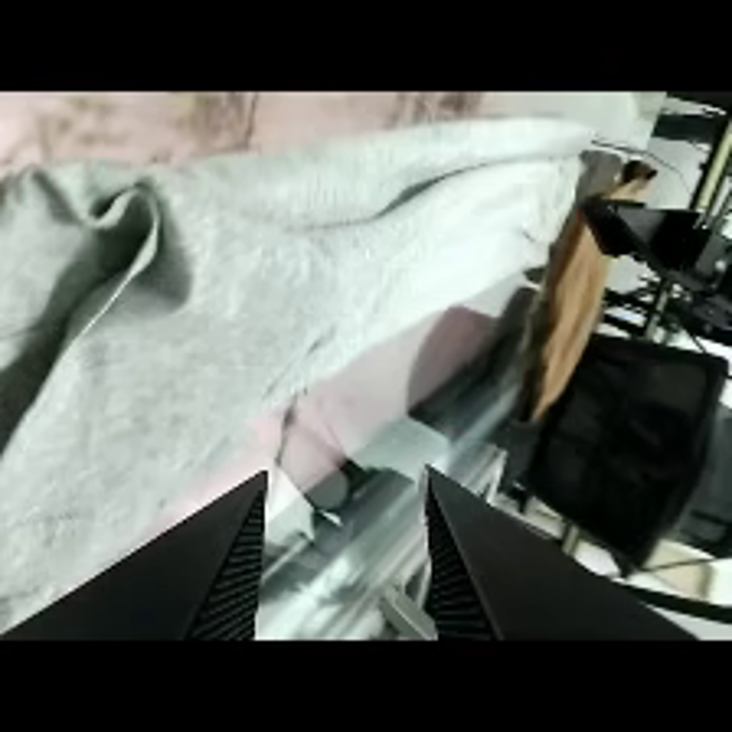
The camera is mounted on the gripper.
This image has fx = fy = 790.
What's the depth of the point at (485, 158) in this frame?
1) 326 millimetres
2) 532 millimetres
3) 865 millimetres
4) 200 millimetres
2)

please estimate depth for the point at (393, 527)
1) 734 millimetres
2) 1031 millimetres
1)

Which is closer: the point at (63, 387), the point at (299, 495)?
1) the point at (63, 387)
2) the point at (299, 495)
1)

